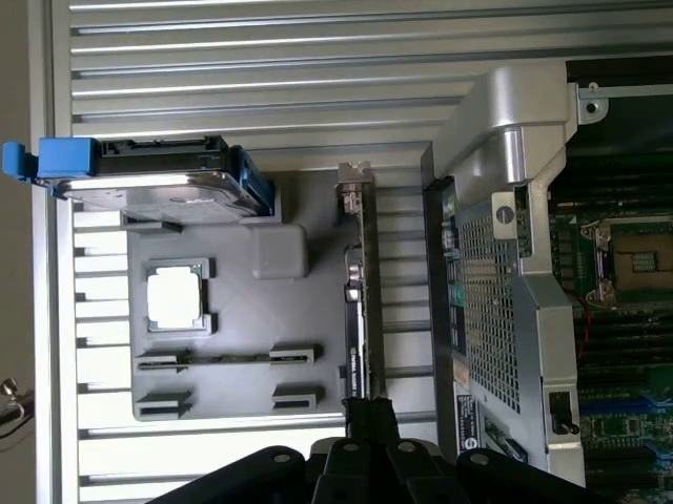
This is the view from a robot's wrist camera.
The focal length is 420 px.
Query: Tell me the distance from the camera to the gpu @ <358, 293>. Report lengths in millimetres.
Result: 284 millimetres
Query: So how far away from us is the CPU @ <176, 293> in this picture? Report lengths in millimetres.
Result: 342 millimetres
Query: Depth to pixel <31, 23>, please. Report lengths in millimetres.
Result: 375 millimetres
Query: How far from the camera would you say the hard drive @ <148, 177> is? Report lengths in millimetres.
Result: 214 millimetres
